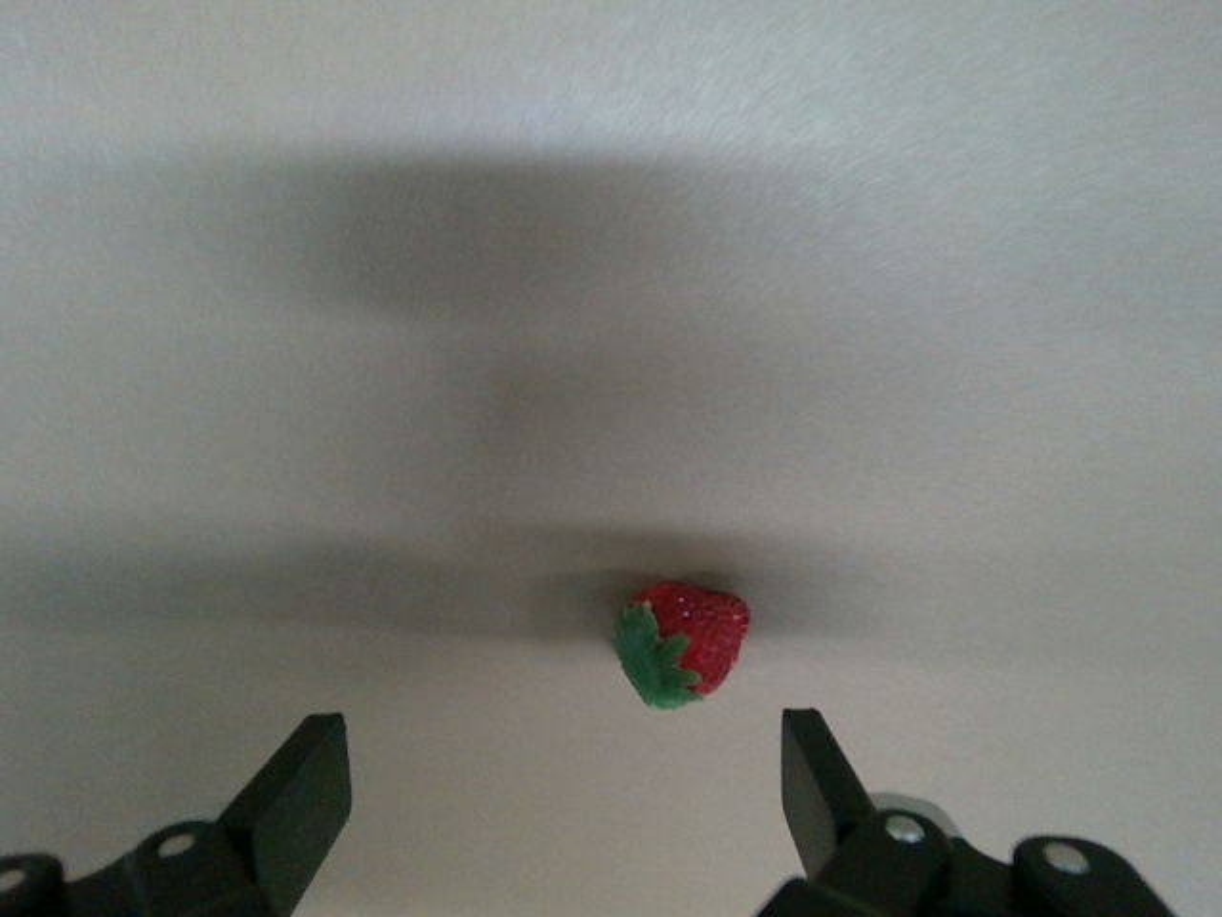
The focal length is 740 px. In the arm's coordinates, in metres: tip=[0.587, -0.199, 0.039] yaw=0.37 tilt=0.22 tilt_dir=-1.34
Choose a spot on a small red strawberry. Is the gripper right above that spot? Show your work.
Small red strawberry: pixel (680, 631)
Spot straight below the gripper: (580, 620)
Gap right in the picture ≈ 0.026 m
Gap up in the picture ≈ 0.010 m
Picture right, in the arm's axes = (cos(yaw), sin(yaw)) = (cos(0.37), sin(0.37)) = (0.932, 0.362)
Picture up, in the arm's axes = (-sin(yaw), cos(yaw)) = (-0.362, 0.932)
Move = gap right × picture right + gap up × picture up = 0.026 × (0.932, 0.362) + 0.010 × (-0.362, 0.932) = (0.021, 0.019) m
New position = tip + move = (0.587, -0.199) + (0.021, 0.019) = (0.608, -0.180) m
Length of the move = √(0.021² + 0.019²) = 0.028 m
Lined up (within 0.02 m)? 0.028 ≥ 0.02, so no
